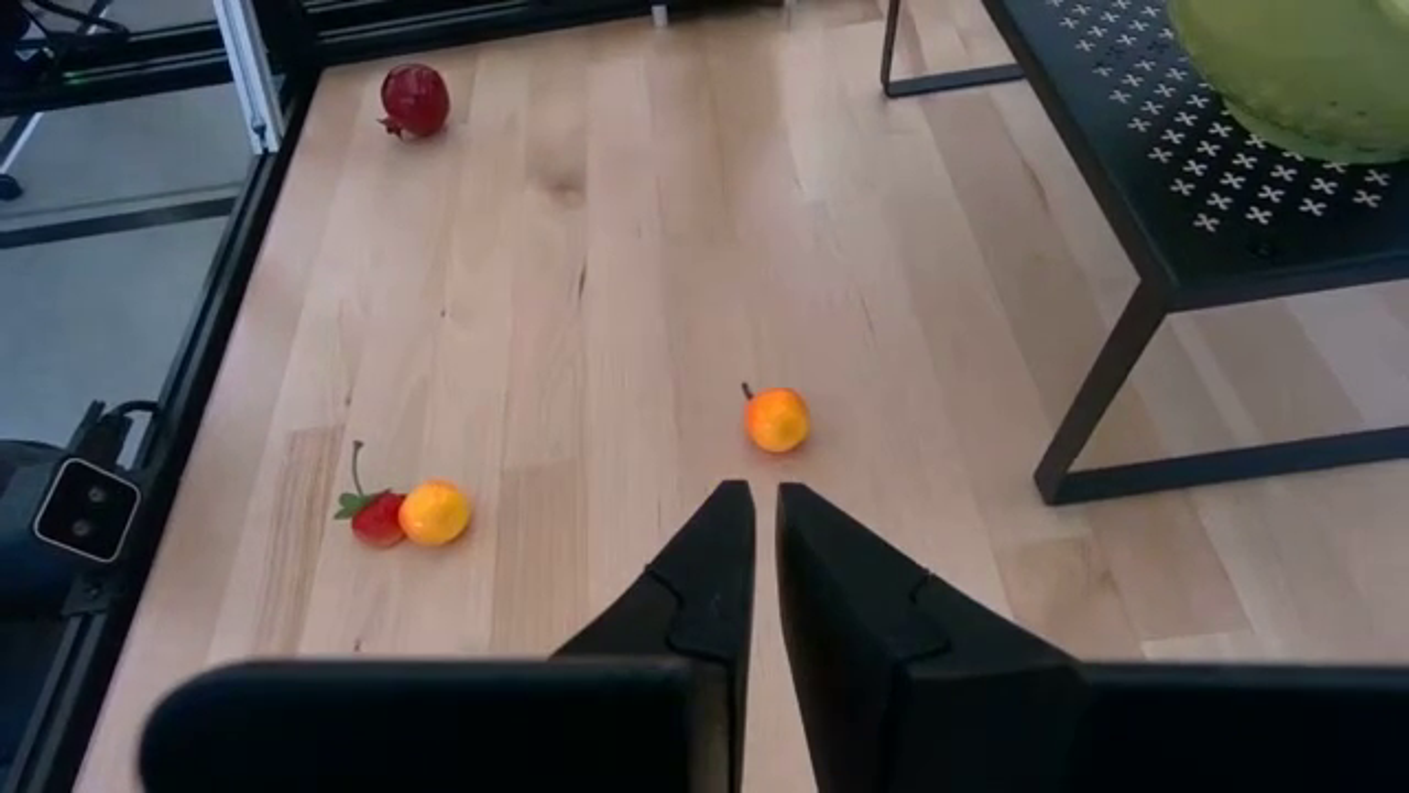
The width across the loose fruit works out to 32 mm.
